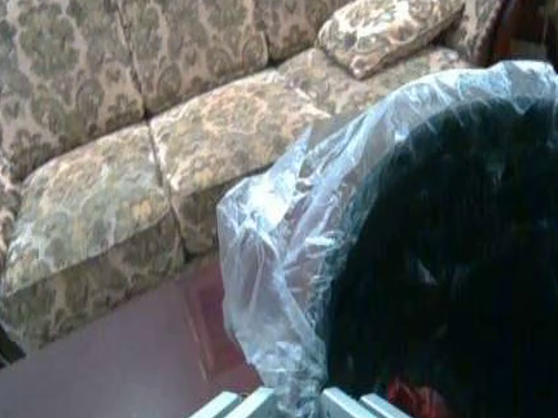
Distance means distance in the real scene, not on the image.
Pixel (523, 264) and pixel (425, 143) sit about 0.12 m from each other.
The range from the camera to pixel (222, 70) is 1.77 m.
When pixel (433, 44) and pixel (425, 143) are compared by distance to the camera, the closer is pixel (425, 143).
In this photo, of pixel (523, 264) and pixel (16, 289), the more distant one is pixel (16, 289).
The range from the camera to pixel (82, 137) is 1.63 m.
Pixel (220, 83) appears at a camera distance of 1.78 m.
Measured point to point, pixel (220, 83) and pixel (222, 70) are 0.04 m apart.
